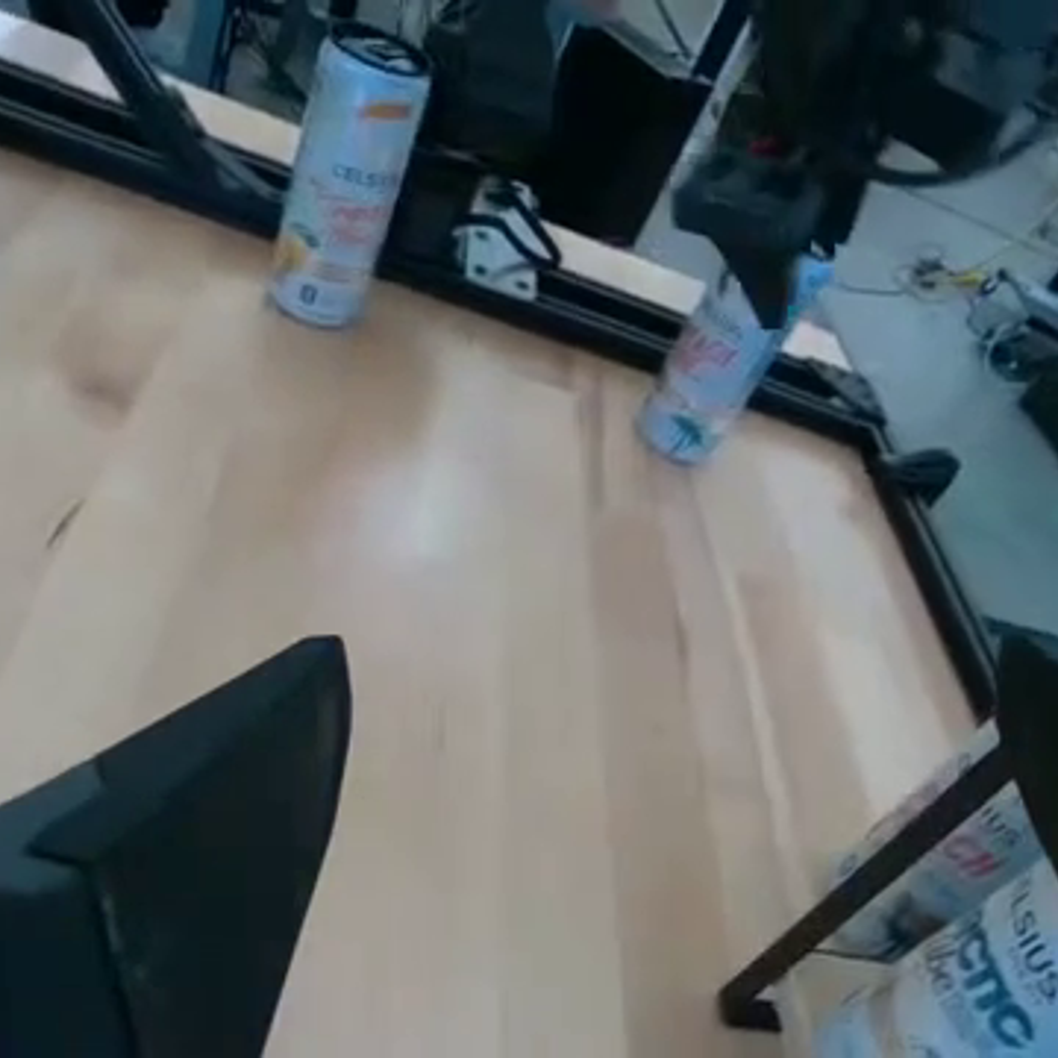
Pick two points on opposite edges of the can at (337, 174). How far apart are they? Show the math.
Actual span: about 5.5 cm
Endpoints: (296, 164), (399, 190)
Apparent span = sqrt((399 - 296)^2 + (190 - 164)^2) = 106 px
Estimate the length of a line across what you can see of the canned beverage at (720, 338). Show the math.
Actual span: about 5.5 cm
Endpoints: (691, 318), (766, 369)
Apparent span = sqrt((766 - 691)^2 + (369 - 318)^2) = 91 px
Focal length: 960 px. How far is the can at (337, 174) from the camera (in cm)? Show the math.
Depth = focal length * actual span / apparent span = 960 * 5.5 / 106 = 49.8 cm
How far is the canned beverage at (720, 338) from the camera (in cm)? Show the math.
Depth = focal length * actual span / apparent span = 960 * 5.5 / 91 = 58.0 cm
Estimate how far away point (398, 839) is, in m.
0.35
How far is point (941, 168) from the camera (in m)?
0.39
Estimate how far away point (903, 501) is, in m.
0.68
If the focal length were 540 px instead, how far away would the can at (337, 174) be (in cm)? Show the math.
Depth = focal length * actual span / apparent span = 540 * 5.5 / 106 = 28.0 cm
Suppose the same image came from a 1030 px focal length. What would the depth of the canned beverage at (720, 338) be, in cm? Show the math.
Depth = focal length * actual span / apparent span = 1030 * 5.5 / 91 = 62.3 cm
